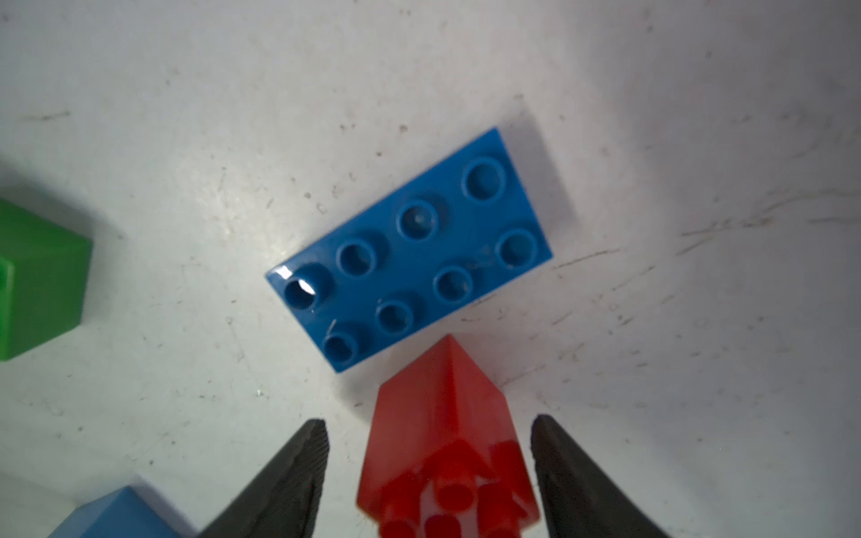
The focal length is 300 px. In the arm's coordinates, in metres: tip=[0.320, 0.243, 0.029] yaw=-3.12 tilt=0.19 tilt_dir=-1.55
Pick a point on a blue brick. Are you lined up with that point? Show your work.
Blue brick: pixel (450, 236)
Going straight down, the gripper lands at: (427, 435)
Offset right in the picture ≈ 0.004 m
Offset up in the picture ≈ 0.061 m
Picture right, in the arm's axes = (cos(yaw), sin(yaw)) = (cos(-3.12), sin(-3.12)) = (-1.000, -0.022)
Picture up, in the arm's axes = (-sin(yaw), cos(yaw)) = (0.022, -1.000)
Move = offset right * picture right + offset up * picture up = 0.004 * (-1.000, -0.022) + 0.061 * (0.022, -1.000) = (-0.003, -0.061) m
New position = tip + move = (0.320, 0.243) + (-0.003, -0.061) = (0.317, 0.182) m
Distance to move = sqrt((-0.003)^2 + (-0.061)^2) = 0.061 m
Lined up (within 0.02 m)? 0.061 >= 0.02, so no
